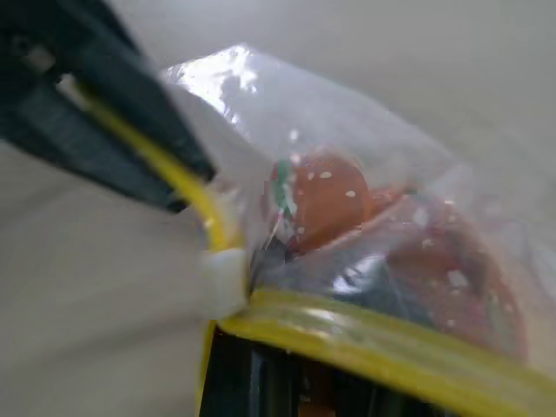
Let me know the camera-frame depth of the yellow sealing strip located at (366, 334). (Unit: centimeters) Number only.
5.7
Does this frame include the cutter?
no
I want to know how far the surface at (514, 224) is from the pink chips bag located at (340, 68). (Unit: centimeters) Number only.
not in this picture
